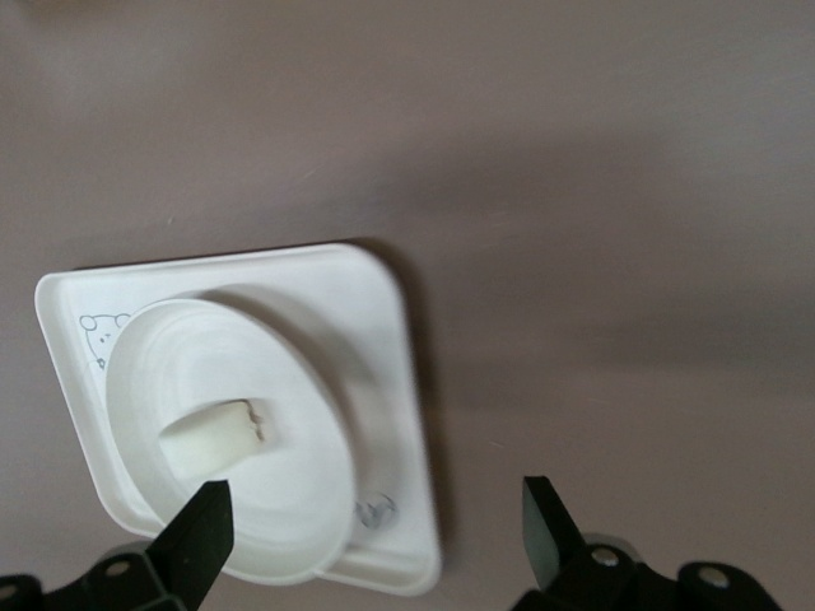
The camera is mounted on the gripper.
Prompt: If the camera pans left, will the bun drift toward the middle of the frame?
Response: Yes.

Prompt: To grab the plate at 144,341, should the gripper move toward the right or left side of the image?
Response: Left.

Prompt: If the photo were rotated a quarter turn counterclockwise, would the bun end up nearer the top or bottom?
Response: Bottom.

